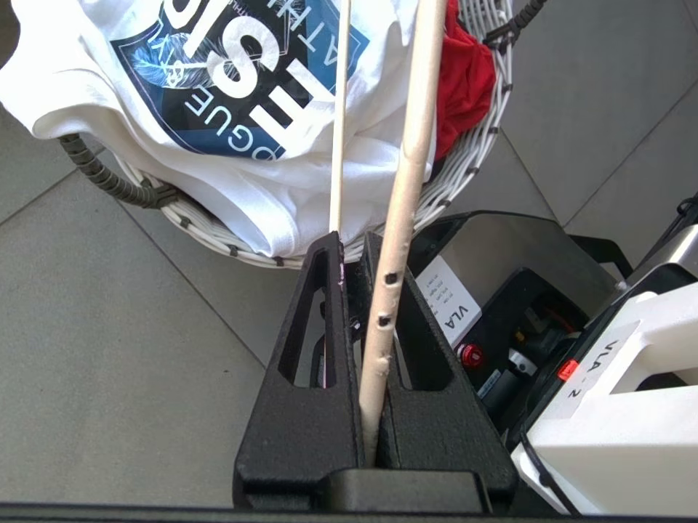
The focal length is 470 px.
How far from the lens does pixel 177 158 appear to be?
1.060ft

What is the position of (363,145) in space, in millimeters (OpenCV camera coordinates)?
(10, -88, 362)

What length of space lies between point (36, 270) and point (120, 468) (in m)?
0.290

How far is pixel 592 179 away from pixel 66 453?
1.042 m

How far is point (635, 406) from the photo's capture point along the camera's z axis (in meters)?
0.303

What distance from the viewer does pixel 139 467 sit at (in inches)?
24.90

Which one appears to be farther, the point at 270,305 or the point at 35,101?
the point at 270,305

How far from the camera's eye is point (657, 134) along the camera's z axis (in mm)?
1085

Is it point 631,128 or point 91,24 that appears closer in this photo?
point 91,24

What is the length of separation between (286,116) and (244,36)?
0.170 ft

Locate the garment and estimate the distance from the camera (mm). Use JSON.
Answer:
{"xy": [235, 80], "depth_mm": 290}

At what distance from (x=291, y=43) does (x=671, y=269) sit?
39.3 cm

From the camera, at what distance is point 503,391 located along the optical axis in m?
0.586

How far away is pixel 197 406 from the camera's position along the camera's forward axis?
2.184 ft

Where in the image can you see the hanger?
(401,181)

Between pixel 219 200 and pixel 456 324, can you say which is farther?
pixel 456 324

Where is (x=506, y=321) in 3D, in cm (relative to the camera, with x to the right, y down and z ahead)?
(18.7, 7.2, 58.7)

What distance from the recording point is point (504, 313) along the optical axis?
0.585 meters

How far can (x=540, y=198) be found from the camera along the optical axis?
3.080ft
